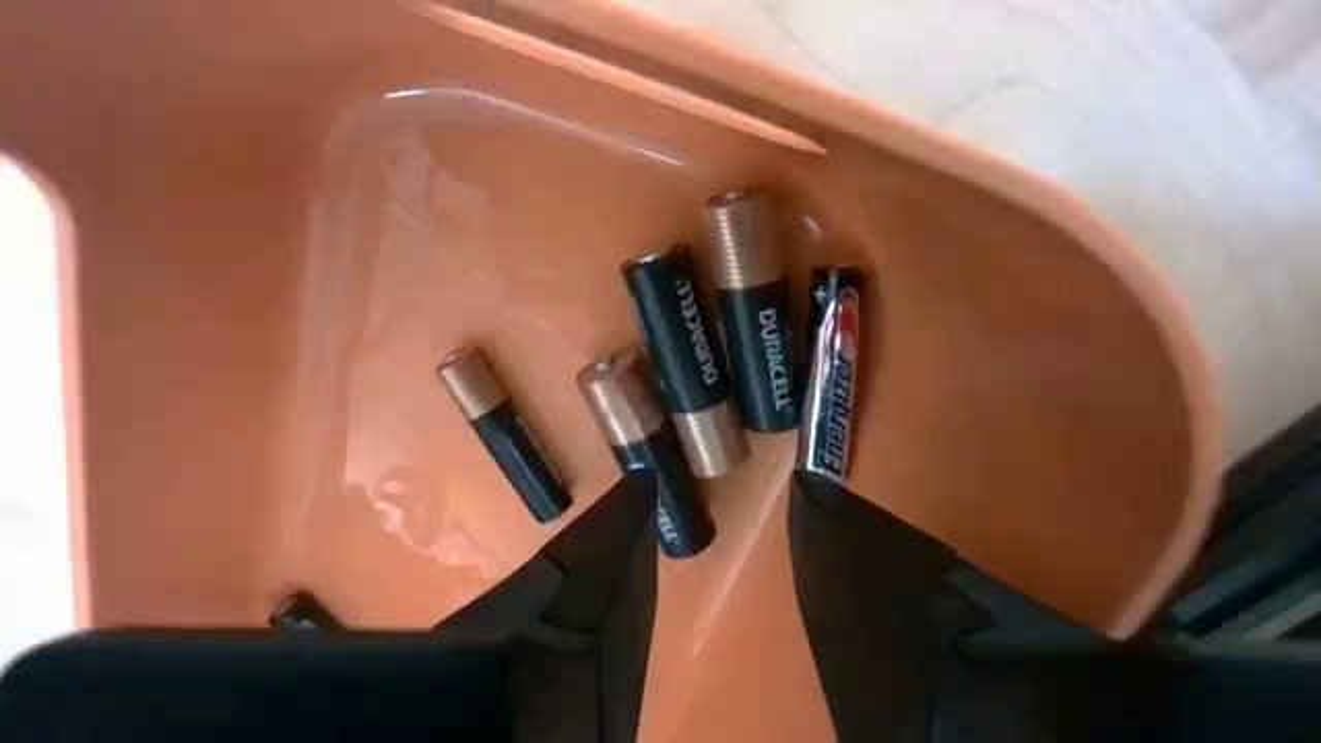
I'm curious how wide the dark battery at column 739, row 223 is.
Answer:
Around 1.4 centimetres.
The dark battery at column 739, row 223 length?
Answer:
Around 5.0 centimetres.
Could you estimate how far the dark battery at column 739, row 223 is from the camera?
Answer:
Around 12.4 centimetres.
